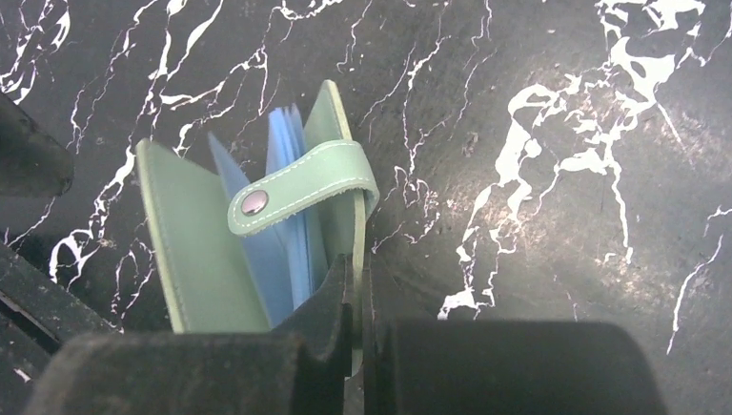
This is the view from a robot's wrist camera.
Q1. Pixel column 95, row 274 and the snap strap at column 300, row 187: which is further from the camera?
A1. Pixel column 95, row 274.

Q2. What's the camera depth reading for pixel column 342, row 90? A rough figure will do. Write numbers in words.
A2. Nine inches.

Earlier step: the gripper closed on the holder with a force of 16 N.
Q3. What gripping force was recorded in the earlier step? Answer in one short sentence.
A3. The recorded gripping force was 16 N.

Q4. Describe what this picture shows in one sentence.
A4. Dark gripper jaws hold a partly open pale green holder with blue inner leaves and a snap strap, above a black surface with white marble-like veins.

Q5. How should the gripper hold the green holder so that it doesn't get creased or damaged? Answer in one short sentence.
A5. Grip one cover gently but firmly, without crushing it or pulling on the strap.

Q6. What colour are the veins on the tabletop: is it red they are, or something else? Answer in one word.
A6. White

